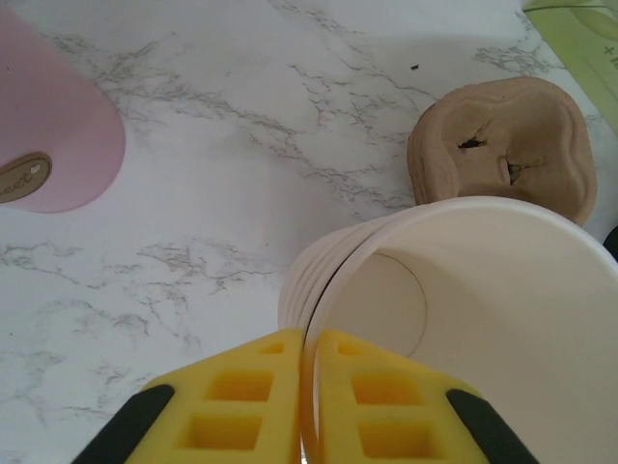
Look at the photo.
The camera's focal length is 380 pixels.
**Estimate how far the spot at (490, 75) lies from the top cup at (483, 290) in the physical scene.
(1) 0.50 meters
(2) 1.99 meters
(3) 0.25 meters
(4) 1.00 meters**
(3)

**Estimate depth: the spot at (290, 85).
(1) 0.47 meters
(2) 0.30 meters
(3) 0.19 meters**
(2)

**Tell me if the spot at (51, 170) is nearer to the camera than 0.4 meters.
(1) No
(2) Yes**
(2)

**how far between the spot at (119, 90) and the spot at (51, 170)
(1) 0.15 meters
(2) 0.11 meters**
(2)

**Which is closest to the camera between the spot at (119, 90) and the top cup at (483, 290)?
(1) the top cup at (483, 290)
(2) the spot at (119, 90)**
(1)

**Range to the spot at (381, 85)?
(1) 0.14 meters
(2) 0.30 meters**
(2)

